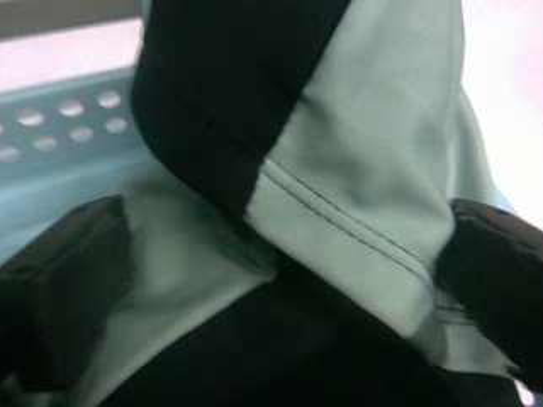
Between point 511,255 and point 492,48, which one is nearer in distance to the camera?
point 511,255

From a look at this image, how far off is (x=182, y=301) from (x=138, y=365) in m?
0.02

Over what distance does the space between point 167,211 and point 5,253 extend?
0.11 m

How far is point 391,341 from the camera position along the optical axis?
0.226 ft

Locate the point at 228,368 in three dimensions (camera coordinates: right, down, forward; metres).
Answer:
(-0.009, 0.033, 0.074)

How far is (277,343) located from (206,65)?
5.6 cm

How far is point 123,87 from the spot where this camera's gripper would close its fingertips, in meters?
0.09

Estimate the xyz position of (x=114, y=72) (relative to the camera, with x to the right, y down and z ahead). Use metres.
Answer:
(-0.062, -0.052, 0.141)

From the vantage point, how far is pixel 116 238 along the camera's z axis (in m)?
0.08

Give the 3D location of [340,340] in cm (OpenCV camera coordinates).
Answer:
(1.3, 2.6, 7.1)

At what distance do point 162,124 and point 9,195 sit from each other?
141 mm

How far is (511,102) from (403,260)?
24.7 centimetres

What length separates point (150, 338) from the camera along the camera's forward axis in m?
0.07

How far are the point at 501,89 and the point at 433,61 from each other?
9.38 inches

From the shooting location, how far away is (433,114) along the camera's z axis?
6.6 cm

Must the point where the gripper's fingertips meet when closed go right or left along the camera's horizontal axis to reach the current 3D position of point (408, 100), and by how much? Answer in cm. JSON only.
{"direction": "right", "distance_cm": 2.0}

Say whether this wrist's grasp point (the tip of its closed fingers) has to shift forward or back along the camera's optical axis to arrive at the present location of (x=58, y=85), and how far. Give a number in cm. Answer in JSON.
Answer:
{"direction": "forward", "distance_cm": 2.0}

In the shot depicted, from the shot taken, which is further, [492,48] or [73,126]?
[492,48]

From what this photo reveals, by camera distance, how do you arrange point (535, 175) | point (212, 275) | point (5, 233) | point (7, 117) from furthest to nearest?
point (535, 175), point (5, 233), point (7, 117), point (212, 275)

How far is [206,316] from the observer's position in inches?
3.15

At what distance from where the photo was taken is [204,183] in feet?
0.20

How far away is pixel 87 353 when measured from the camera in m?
0.07

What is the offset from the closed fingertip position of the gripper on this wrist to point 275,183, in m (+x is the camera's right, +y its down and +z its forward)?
(-0.002, -0.011, -0.054)

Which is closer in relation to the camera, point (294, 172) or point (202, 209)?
point (294, 172)

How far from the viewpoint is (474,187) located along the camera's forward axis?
0.306ft

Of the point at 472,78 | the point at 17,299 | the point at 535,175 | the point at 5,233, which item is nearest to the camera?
the point at 17,299

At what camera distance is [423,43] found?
0.212 ft
